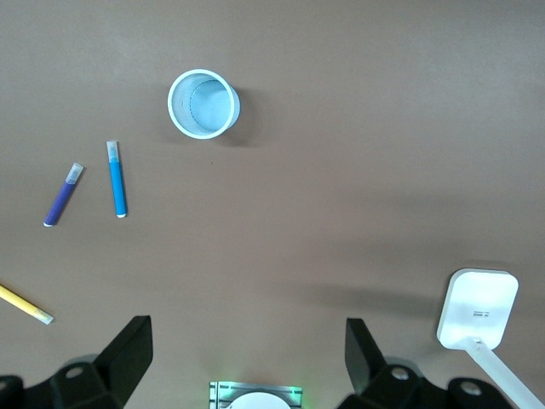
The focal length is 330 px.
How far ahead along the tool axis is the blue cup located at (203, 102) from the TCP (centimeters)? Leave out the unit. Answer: 38.8
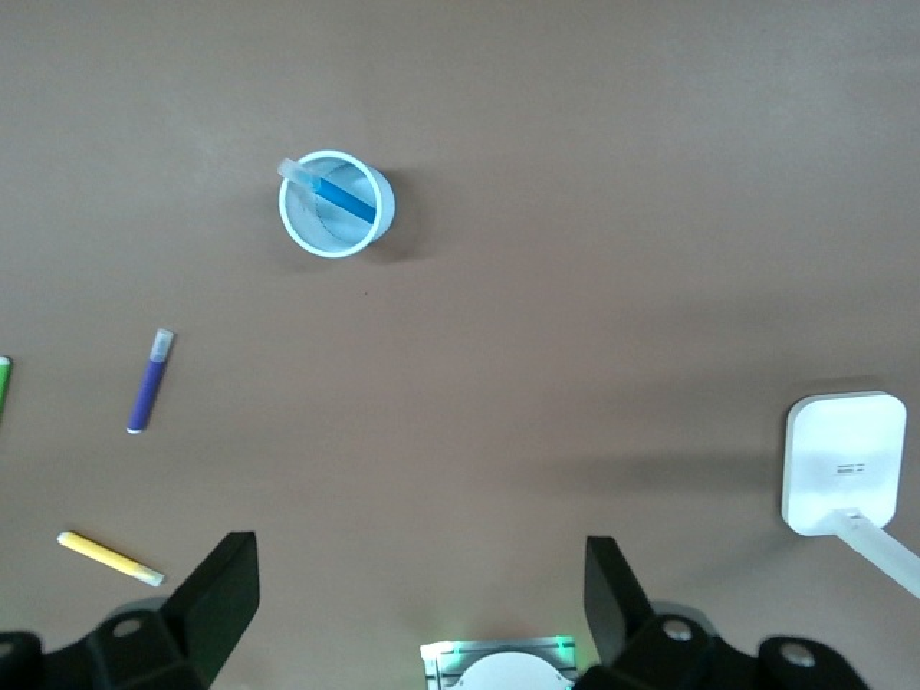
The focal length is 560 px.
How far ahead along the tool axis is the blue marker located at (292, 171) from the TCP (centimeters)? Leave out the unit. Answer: 32.4
